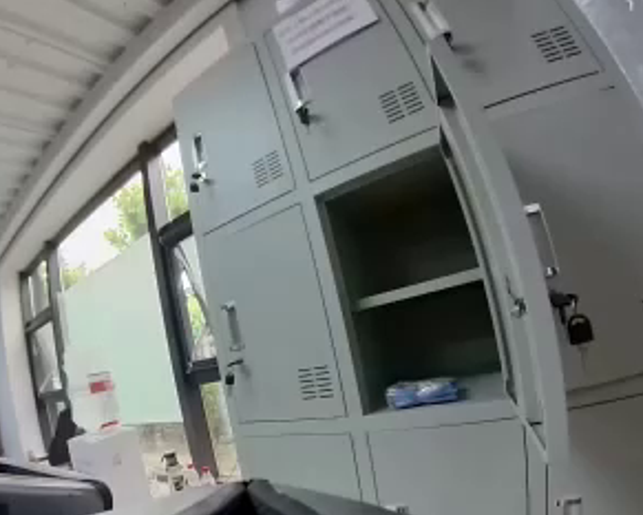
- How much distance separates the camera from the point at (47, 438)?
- 240.0 centimeters
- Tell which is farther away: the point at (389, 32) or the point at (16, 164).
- the point at (16, 164)
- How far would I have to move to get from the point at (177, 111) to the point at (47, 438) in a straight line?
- 366.7 centimeters
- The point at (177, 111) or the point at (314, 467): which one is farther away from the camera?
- the point at (177, 111)
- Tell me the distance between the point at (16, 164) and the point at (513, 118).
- 305.3 centimeters
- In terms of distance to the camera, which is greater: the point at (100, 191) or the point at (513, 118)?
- the point at (100, 191)
